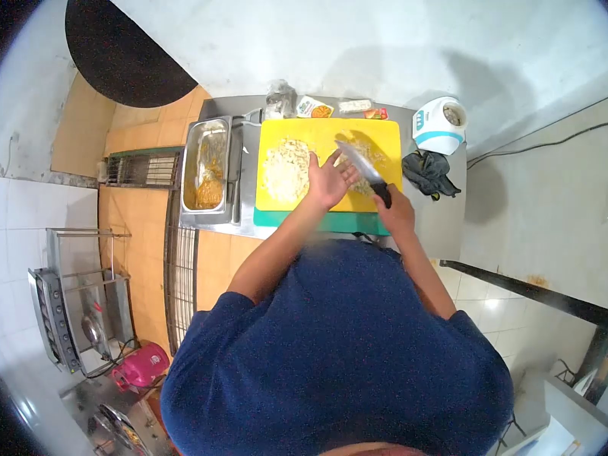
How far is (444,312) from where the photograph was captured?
40.3 cm

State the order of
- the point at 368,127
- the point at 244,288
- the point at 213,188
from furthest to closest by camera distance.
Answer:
the point at 213,188 > the point at 368,127 > the point at 244,288

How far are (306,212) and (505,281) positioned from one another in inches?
33.59

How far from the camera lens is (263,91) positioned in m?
0.649

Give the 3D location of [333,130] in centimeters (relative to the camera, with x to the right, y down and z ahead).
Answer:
(8.9, -30.5, 67.8)

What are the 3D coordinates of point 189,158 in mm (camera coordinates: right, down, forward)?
(-399, -236, 712)

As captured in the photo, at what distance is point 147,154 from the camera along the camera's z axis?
5.036ft

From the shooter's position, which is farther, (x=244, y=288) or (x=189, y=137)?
(x=189, y=137)

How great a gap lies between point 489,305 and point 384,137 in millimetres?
1792

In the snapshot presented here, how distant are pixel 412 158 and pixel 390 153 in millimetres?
75

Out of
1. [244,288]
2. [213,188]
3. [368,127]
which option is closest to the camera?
[244,288]

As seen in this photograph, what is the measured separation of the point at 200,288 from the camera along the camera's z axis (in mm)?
1611

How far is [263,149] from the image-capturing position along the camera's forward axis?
703mm

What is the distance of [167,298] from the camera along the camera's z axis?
1.671 meters

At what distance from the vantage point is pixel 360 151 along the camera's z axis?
651mm

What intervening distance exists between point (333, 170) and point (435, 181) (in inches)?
14.12

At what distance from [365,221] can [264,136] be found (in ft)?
1.355

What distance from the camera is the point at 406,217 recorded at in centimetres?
51.0

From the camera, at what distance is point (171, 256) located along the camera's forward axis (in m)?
1.637

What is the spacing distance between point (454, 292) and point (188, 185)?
1.764m

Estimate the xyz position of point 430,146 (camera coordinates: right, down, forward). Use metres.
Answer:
(0.399, -0.261, 0.632)

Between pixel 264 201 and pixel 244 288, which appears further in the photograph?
pixel 264 201
